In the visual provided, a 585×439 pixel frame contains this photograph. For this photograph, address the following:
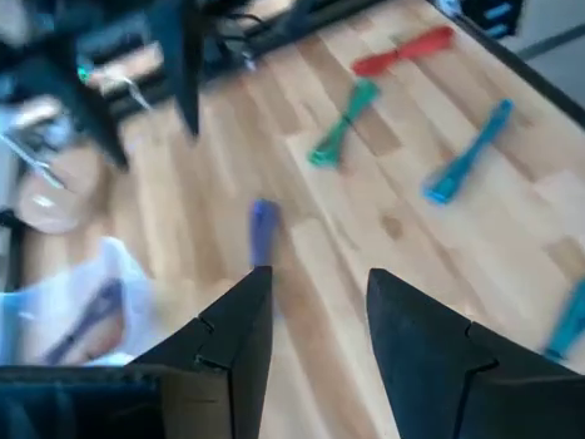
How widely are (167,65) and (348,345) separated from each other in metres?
0.302

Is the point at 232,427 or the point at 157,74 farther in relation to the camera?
the point at 157,74

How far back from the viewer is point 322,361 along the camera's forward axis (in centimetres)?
40.2

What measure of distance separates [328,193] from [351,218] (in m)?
0.049

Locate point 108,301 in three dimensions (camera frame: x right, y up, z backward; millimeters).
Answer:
(-221, -99, -483)

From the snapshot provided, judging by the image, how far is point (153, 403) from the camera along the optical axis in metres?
0.035

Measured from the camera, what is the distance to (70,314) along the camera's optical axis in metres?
0.502

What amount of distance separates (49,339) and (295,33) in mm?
597

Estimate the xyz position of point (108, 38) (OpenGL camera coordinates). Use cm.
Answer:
(-11.6, 11.4, -25.3)

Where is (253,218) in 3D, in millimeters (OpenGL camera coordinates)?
(-48, 1, -506)

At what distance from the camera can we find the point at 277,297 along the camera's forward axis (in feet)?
1.480

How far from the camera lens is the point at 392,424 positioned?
35.8 centimetres

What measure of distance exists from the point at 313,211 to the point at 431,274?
0.518 feet

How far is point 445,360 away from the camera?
6.5cm

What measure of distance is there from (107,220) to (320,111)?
34.7 cm

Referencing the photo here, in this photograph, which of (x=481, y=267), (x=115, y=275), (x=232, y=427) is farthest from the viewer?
(x=115, y=275)

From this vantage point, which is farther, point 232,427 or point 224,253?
point 224,253

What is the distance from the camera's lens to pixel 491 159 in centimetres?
48.3

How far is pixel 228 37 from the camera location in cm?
69.6

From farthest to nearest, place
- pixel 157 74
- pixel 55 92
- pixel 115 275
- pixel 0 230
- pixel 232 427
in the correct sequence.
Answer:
pixel 157 74
pixel 0 230
pixel 115 275
pixel 55 92
pixel 232 427

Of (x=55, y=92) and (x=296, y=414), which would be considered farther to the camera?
(x=296, y=414)

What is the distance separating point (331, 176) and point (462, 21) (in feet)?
1.136

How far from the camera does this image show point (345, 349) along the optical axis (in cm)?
40.4
